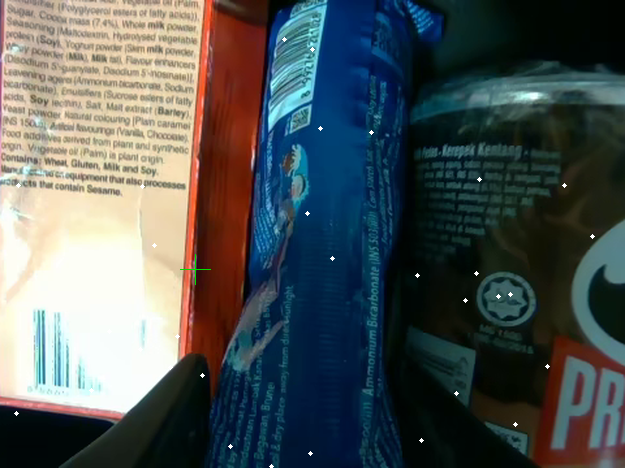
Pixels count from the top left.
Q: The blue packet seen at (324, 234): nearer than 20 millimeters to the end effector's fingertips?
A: no
